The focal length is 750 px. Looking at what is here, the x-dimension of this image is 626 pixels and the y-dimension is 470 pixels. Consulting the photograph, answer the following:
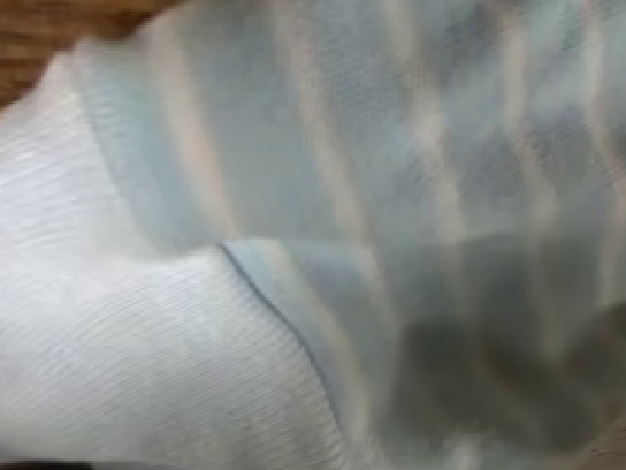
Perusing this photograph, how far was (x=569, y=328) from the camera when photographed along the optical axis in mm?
97

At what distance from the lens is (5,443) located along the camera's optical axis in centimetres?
8.3

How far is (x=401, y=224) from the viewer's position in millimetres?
81

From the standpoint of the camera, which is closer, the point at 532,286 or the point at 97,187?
the point at 97,187

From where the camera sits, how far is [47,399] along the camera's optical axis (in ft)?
0.262

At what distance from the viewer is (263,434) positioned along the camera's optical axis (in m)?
0.089

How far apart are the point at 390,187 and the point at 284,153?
12mm

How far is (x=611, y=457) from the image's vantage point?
0.127 meters

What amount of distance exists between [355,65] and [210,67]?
0.013 m

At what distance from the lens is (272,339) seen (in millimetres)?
83

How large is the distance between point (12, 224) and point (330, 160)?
1.12 inches

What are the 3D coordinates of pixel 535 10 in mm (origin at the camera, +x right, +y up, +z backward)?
(22, 22, -72)

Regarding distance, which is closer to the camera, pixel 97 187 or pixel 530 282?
pixel 97 187

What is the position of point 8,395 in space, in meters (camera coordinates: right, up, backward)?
(-0.029, -0.016, -0.079)

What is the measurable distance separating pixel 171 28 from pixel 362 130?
0.063 feet

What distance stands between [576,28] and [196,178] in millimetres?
41

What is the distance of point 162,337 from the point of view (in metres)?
0.080

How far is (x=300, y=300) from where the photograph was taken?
82mm

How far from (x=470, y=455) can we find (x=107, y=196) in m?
0.058

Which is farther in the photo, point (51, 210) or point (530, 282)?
point (530, 282)

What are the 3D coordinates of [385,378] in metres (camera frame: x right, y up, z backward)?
(0.009, -0.018, -0.092)
